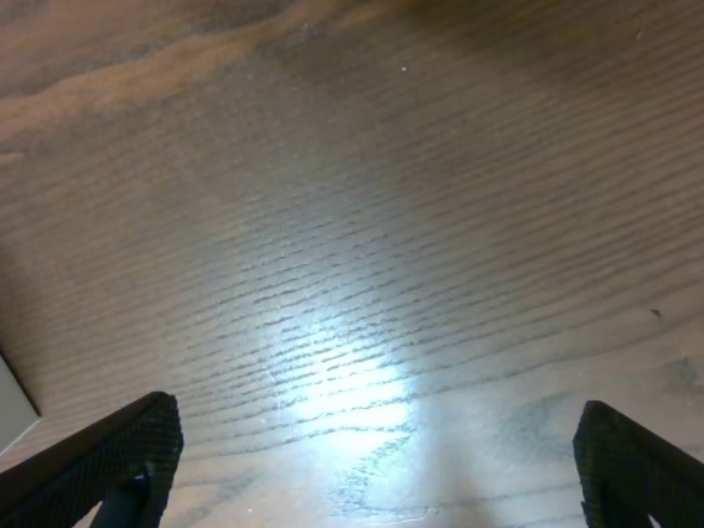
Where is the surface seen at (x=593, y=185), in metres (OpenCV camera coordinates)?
(0.097, -0.032, 0.187)

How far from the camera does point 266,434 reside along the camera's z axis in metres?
0.237

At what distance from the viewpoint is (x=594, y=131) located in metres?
0.181

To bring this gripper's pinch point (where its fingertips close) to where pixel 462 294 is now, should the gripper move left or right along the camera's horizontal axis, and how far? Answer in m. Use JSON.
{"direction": "right", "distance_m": 0.045}

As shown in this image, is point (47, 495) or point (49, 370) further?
point (49, 370)

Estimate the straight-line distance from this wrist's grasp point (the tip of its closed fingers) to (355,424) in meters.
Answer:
0.143

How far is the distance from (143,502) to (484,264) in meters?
0.155

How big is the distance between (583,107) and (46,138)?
0.215m

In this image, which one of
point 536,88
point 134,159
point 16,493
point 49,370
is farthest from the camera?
point 49,370

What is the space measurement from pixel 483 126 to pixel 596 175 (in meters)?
0.050

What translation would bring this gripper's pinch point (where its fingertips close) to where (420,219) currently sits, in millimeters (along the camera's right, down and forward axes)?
(25, -53, 103)

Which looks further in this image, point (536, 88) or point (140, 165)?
point (140, 165)

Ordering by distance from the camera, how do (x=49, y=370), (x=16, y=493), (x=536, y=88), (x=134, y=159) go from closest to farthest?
1. (x=16, y=493)
2. (x=536, y=88)
3. (x=134, y=159)
4. (x=49, y=370)

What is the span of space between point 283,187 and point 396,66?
0.213 feet

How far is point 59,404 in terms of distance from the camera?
240 millimetres

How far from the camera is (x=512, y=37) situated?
0.568 ft

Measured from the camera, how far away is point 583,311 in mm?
205

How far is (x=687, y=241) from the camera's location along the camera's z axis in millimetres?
191

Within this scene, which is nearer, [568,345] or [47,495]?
[47,495]

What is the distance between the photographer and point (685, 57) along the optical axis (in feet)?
0.558

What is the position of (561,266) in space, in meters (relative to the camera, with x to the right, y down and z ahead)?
(0.089, 0.001, 0.199)

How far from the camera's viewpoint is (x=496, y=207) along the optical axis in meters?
0.193

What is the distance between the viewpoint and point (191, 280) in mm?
214

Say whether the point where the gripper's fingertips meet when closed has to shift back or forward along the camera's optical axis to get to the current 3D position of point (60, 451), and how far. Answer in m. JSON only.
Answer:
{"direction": "back", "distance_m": 0.024}

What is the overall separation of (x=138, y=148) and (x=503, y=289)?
16.4cm

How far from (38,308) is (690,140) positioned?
28.9 centimetres

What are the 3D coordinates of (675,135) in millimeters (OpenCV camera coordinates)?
(126, -50, 179)
